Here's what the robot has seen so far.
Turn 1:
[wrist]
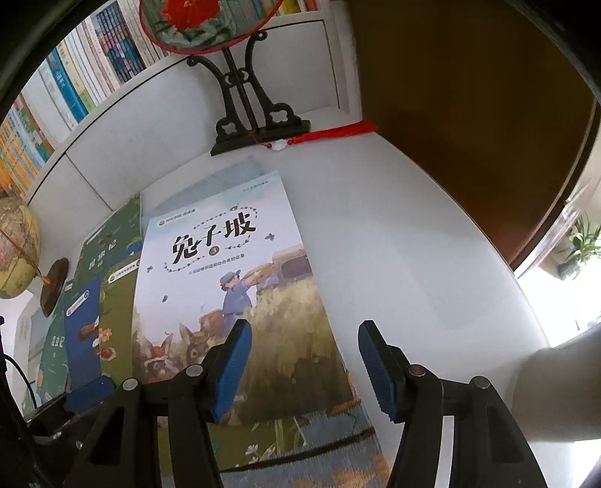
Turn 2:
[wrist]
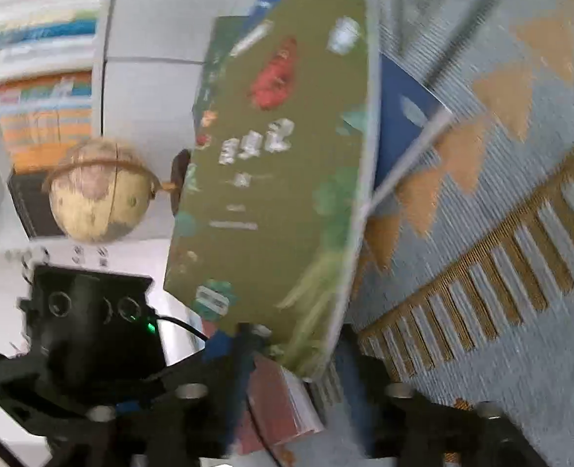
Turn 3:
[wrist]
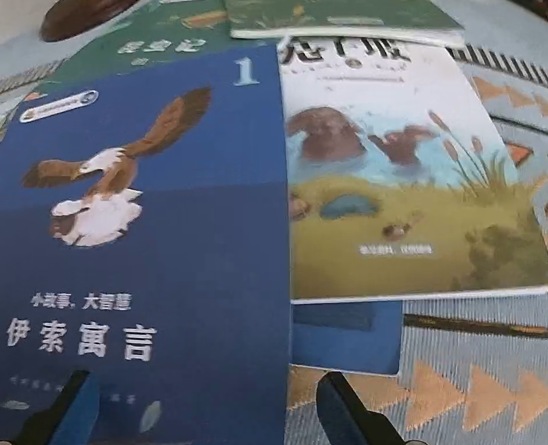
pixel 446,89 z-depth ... 19 cm
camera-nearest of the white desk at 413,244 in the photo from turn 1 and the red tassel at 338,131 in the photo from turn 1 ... The white desk
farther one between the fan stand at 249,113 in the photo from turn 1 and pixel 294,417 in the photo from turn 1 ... The fan stand at 249,113 in the photo from turn 1
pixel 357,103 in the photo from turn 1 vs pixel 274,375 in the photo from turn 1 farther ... Pixel 357,103 in the photo from turn 1
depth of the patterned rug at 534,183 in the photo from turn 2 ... 7 cm
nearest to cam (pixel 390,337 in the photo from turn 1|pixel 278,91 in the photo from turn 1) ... Pixel 390,337 in the photo from turn 1
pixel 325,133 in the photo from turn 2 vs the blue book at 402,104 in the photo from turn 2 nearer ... The blue book at 402,104 in the photo from turn 2
